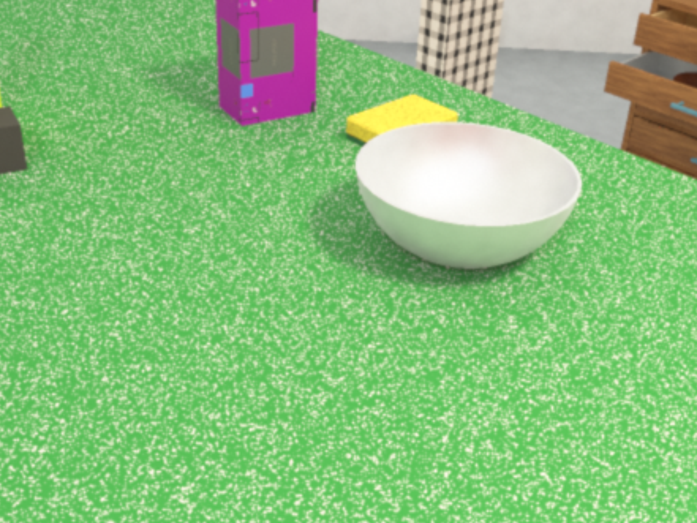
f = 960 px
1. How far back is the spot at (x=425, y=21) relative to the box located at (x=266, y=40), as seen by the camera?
Around 67.3in deeper.
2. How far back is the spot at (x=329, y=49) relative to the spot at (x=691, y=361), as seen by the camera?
Around 20.8in deeper.
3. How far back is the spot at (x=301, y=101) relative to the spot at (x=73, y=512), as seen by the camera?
Around 19.2in deeper.
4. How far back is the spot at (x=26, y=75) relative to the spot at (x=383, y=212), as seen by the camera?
Around 14.2in deeper.
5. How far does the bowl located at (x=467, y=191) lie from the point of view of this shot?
About 35.1in from the camera.
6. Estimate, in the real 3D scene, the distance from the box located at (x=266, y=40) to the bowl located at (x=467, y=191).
Best guess: 10.8in.
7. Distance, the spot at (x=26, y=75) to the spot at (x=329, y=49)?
Best guess: 14.7in.
